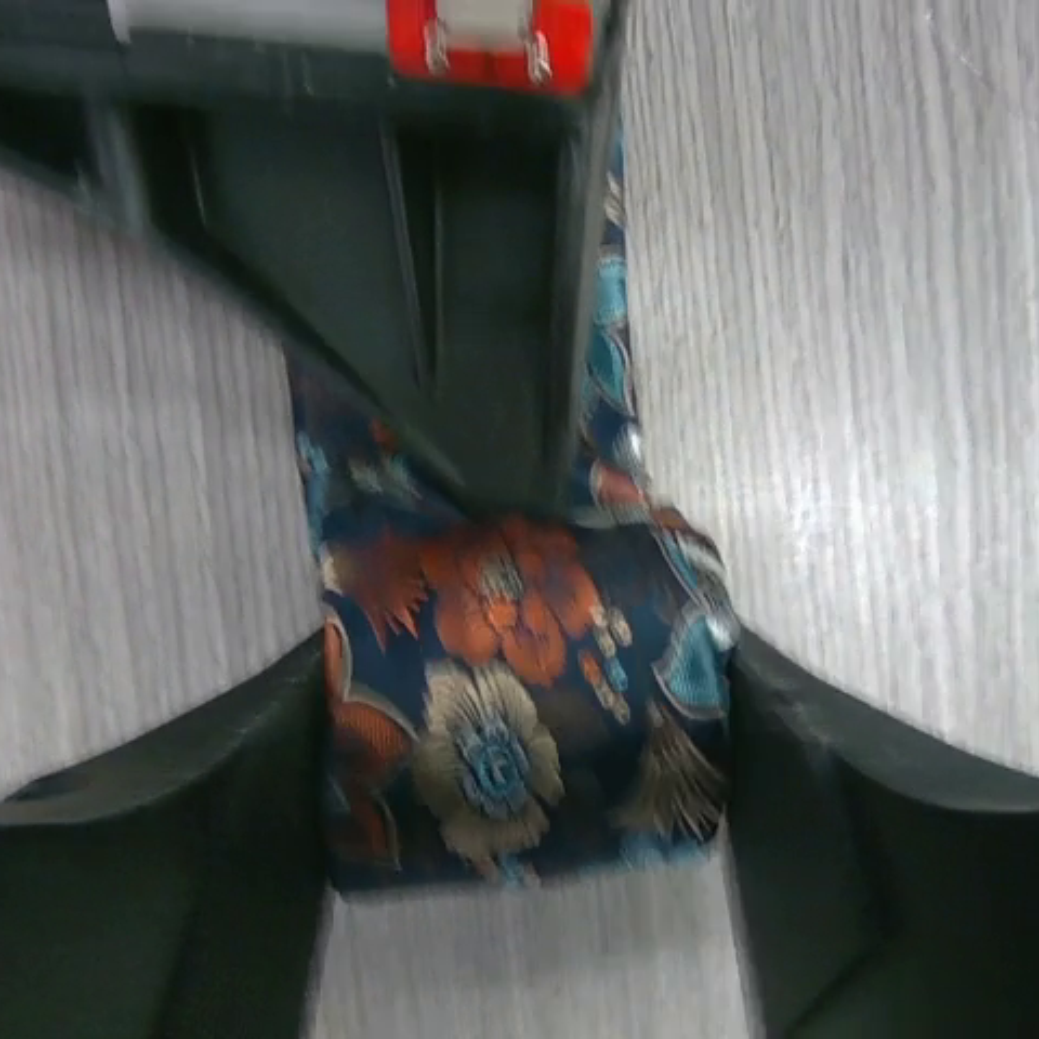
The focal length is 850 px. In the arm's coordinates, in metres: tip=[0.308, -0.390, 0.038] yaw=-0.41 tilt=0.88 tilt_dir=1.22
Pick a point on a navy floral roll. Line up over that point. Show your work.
Navy floral roll: pixel (527, 669)
Going straight down, the gripper lands at: (541, 628)
Offset right in the picture ≈ 0.000 m
Offset up in the picture ≈ -0.003 m
Picture right, in the arm's axes = (cos(yaw), sin(yaw)) = (cos(-0.41), sin(-0.41)) = (0.917, -0.399)
Picture up, in the arm's axes = (-sin(yaw), cos(yaw)) = (0.399, 0.917)
Move = offset right * picture right + offset up * picture up = 0.000 * (0.917, -0.399) + (-0.003) * (0.399, 0.917) = (-0.001, -0.003) m
New position = tip + move = (0.308, -0.390) + (-0.001, -0.003) = (0.307, -0.393) m
Length of the move = sqrt((-0.001)^2 + (-0.003)^2) = 0.003 m
Lined up already (within 0.02 m)? 0.003 < 0.02, so yes
